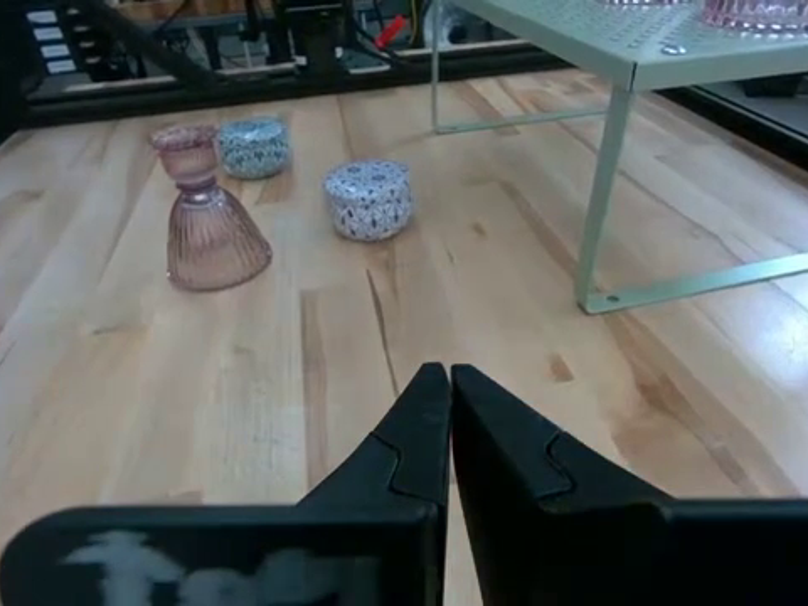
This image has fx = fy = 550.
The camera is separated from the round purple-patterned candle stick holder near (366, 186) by 36.5 cm.
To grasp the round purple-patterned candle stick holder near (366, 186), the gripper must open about 5.7 cm.
